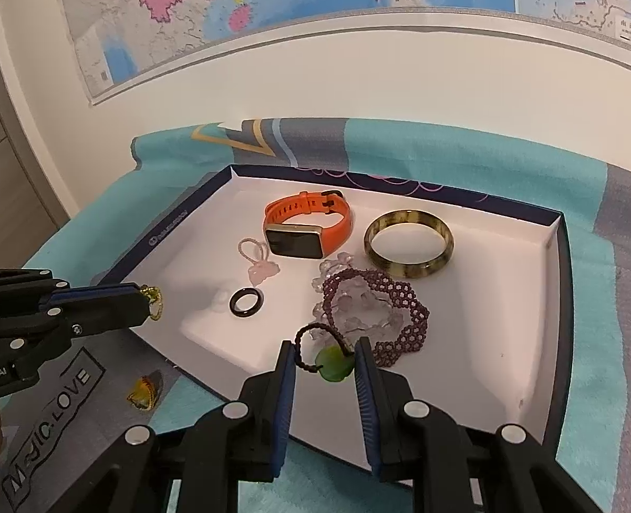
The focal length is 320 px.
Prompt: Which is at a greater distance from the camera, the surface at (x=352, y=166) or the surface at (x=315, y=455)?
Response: The surface at (x=352, y=166).

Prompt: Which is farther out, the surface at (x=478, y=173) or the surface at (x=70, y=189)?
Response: The surface at (x=70, y=189).

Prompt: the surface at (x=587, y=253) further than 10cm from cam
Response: Yes.

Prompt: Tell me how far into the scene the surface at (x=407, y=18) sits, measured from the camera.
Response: Around 21.4cm.

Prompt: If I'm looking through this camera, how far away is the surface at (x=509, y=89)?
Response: Around 21.0cm.

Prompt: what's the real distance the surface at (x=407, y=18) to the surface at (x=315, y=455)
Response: Around 32.0cm.

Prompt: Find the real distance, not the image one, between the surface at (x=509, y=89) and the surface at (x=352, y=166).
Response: Around 17.5cm.

